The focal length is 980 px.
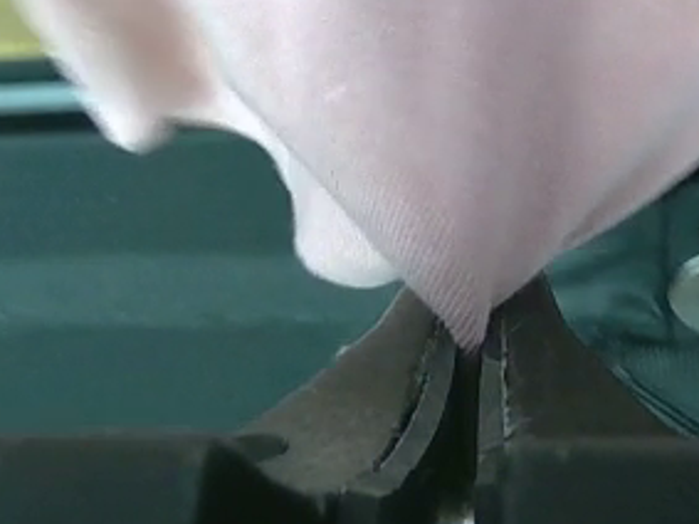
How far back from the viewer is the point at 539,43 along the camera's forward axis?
152 millimetres

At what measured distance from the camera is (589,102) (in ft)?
0.513

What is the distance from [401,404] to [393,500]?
31 millimetres

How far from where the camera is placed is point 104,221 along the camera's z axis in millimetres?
241

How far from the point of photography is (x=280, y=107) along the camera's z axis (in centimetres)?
16.5

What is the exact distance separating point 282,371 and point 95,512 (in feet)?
0.791

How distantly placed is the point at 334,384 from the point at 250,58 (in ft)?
0.289

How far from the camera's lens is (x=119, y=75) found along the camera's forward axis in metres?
0.189

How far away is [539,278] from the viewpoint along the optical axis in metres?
0.124

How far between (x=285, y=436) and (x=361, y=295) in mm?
163

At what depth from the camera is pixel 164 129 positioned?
201mm

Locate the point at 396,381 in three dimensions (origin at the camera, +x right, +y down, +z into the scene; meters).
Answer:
(0.005, 0.011, 0.093)

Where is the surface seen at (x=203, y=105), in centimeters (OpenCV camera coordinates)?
(-2.8, -3.1, 19.5)

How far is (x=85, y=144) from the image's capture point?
0.727 feet

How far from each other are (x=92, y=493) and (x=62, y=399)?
28.2 cm

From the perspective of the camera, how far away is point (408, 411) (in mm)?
86

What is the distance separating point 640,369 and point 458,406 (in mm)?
169

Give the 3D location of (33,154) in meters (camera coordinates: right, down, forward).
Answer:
(-0.068, -0.024, 0.227)
